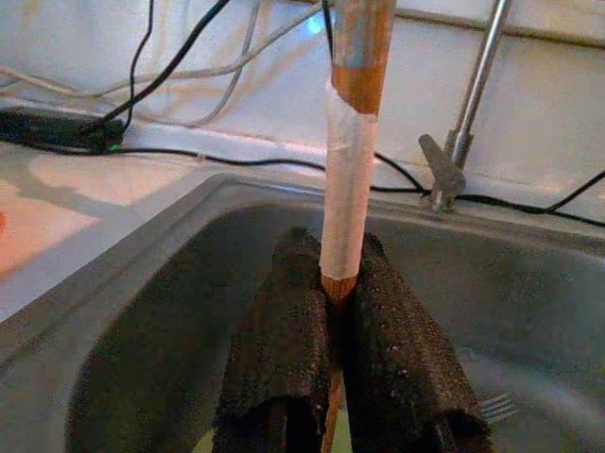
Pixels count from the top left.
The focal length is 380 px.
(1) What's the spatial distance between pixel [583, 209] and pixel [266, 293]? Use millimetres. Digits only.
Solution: 543
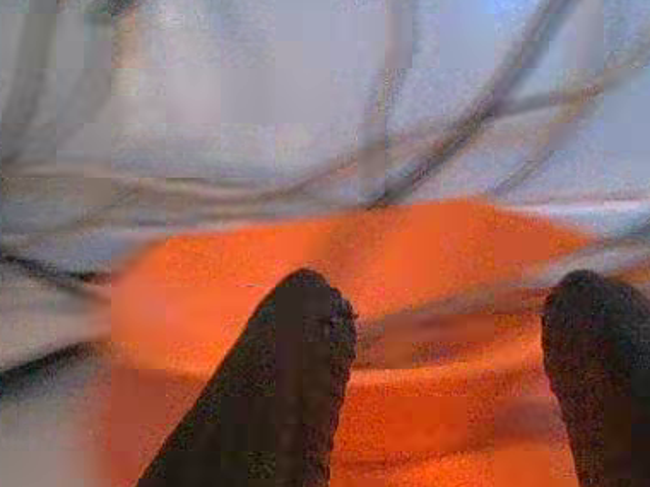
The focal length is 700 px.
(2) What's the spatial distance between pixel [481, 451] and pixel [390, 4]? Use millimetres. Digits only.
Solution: 275
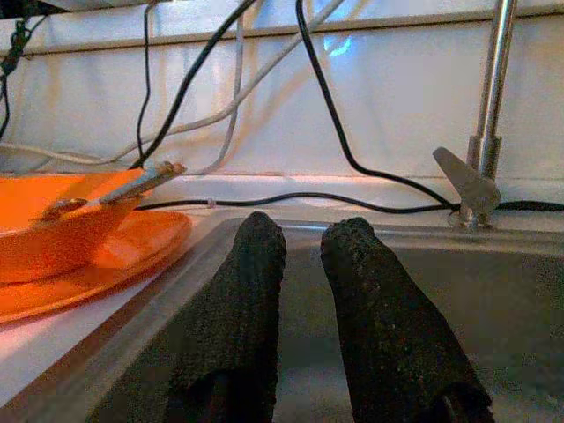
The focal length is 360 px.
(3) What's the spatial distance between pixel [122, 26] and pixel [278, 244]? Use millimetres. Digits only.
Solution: 426
